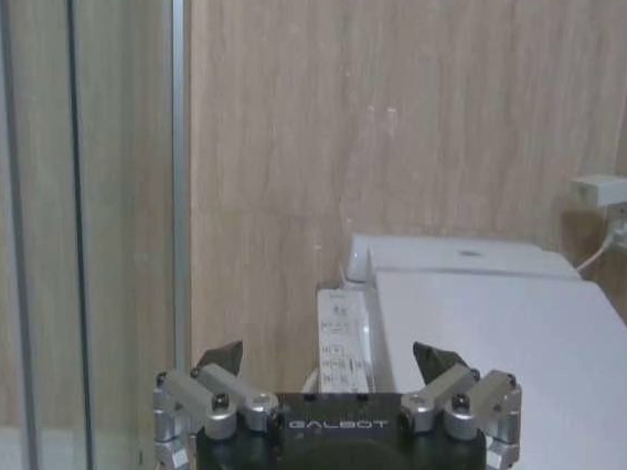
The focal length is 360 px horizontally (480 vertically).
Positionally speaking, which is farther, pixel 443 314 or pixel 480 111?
pixel 480 111

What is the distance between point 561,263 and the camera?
0.660 meters

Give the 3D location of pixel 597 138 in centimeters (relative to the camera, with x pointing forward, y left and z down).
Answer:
(85.3, -67.8, -17.3)

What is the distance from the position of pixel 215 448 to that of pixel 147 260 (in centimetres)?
75.7

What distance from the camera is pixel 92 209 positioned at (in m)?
0.576

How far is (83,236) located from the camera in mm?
555

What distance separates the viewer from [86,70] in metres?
0.521

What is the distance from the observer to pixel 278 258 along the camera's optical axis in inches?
34.82

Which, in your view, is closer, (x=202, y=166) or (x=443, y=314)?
(x=443, y=314)

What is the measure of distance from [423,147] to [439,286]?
38.8 centimetres

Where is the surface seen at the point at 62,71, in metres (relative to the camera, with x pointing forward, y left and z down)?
(0.464, 0.323, -0.158)

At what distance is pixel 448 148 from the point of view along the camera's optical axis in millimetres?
873

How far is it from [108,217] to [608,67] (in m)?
1.114

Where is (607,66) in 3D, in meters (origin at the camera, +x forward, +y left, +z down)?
(0.844, -0.693, -0.298)

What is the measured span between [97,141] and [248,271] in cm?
40.4

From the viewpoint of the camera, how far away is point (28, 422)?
1.442ft

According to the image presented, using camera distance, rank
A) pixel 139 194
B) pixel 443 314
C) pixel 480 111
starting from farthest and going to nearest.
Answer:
1. pixel 480 111
2. pixel 139 194
3. pixel 443 314

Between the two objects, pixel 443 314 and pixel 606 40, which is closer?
pixel 443 314

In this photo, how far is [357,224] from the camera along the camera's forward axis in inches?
35.01

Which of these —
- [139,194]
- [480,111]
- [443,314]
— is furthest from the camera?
[480,111]

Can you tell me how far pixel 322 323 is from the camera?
59.8cm

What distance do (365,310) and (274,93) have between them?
444mm

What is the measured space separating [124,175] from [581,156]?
3.332 feet
